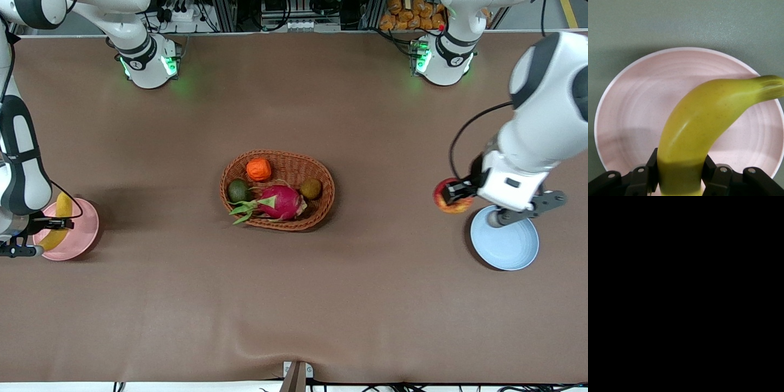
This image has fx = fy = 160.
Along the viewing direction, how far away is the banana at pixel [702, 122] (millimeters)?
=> Approximately 105 mm.
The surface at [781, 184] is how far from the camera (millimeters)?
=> It's roughly 197 mm from the lens.
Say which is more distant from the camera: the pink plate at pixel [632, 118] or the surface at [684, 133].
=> Farther: the pink plate at pixel [632, 118]
